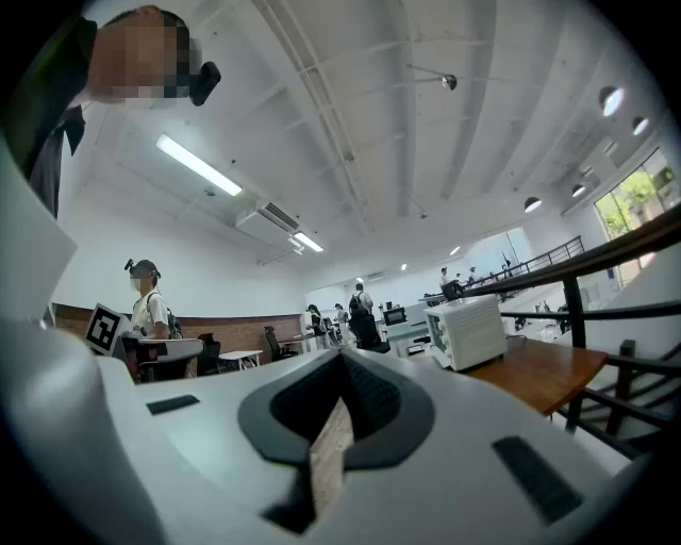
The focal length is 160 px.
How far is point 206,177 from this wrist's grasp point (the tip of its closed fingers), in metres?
2.412

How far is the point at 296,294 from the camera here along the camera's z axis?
4947 millimetres

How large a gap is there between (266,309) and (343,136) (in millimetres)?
3888

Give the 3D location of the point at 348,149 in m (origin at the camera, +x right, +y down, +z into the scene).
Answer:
(0.125, -1.923, 2.216)

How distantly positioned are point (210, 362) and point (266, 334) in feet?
4.789

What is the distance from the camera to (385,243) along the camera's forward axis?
4.703m

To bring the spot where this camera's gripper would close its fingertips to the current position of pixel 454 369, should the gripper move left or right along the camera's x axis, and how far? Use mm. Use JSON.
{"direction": "right", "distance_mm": 457}

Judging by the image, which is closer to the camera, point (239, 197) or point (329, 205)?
point (239, 197)

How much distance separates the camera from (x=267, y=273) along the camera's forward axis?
4057mm

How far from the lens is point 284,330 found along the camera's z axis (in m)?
4.094

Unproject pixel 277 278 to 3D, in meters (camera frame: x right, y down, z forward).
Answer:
(-1.796, 0.254, 4.344)

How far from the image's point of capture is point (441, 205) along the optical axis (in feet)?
13.529

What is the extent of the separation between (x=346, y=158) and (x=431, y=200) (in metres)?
3.141

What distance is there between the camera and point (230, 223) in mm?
2774

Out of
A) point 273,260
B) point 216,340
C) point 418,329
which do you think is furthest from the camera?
point 273,260

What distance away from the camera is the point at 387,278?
6112 mm

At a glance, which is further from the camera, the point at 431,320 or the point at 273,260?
the point at 273,260

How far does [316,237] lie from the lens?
14.201ft

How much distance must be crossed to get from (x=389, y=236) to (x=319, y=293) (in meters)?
2.992

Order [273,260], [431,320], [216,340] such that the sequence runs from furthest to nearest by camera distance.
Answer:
[273,260], [216,340], [431,320]

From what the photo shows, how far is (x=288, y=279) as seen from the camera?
15.754ft

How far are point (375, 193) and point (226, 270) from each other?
3.713 metres

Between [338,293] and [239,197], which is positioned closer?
[239,197]

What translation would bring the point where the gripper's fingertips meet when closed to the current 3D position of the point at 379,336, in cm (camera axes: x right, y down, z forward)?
(71.2, 118.0, 264.3)

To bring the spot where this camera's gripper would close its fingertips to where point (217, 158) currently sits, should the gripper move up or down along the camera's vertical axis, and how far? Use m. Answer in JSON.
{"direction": "up", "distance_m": 1.655}

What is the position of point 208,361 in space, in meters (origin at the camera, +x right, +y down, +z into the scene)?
(-1.880, 1.306, 1.694)

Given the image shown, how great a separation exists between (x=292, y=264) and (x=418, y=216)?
4.297 meters
